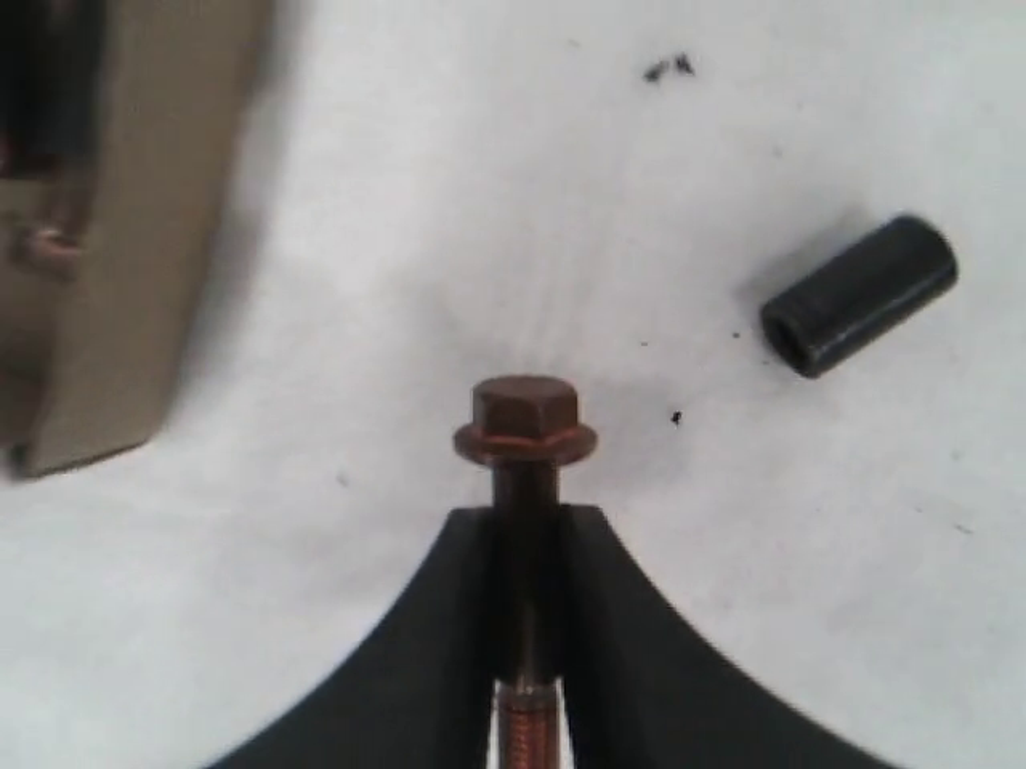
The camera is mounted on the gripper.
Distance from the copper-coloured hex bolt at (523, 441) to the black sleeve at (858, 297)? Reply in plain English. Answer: About 8 cm apart.
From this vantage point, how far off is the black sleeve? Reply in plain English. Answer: Around 15 cm.
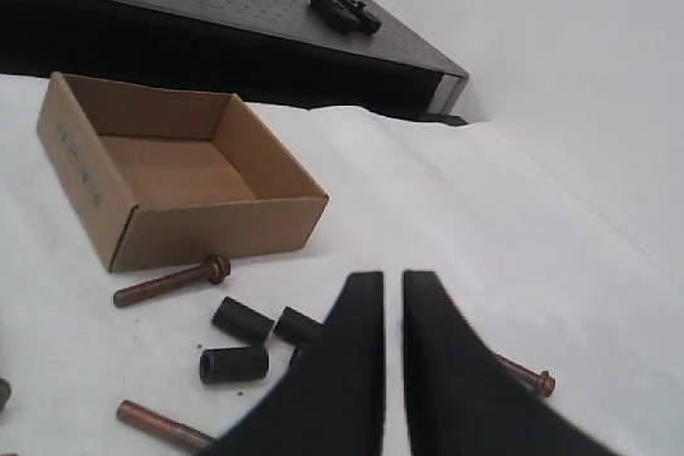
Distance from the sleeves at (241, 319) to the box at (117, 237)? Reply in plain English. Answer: About 8 cm apart.
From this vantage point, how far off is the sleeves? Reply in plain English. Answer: Around 37 cm.
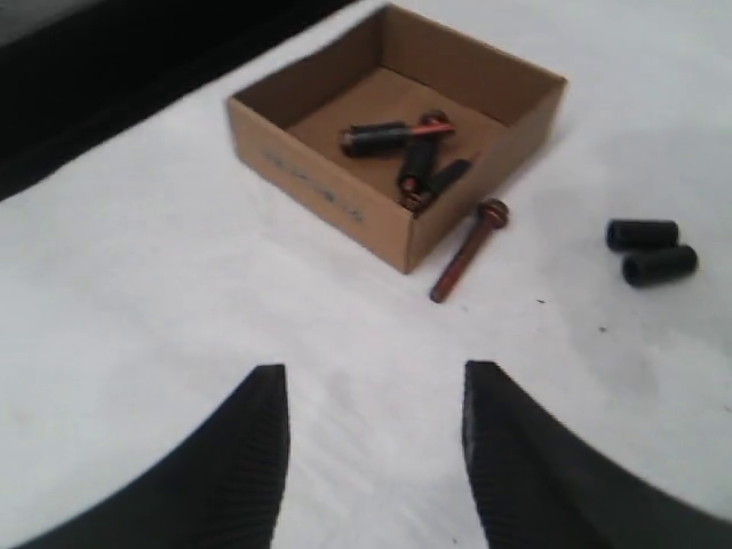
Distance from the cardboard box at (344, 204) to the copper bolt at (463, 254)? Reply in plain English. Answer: About 7 cm apart.
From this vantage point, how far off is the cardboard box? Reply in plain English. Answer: Around 31 cm.
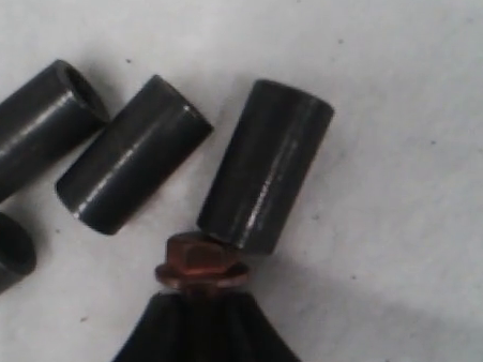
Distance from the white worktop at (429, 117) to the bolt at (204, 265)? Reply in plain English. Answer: About 6 cm apart.
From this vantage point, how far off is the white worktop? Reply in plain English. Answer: Around 11 cm.
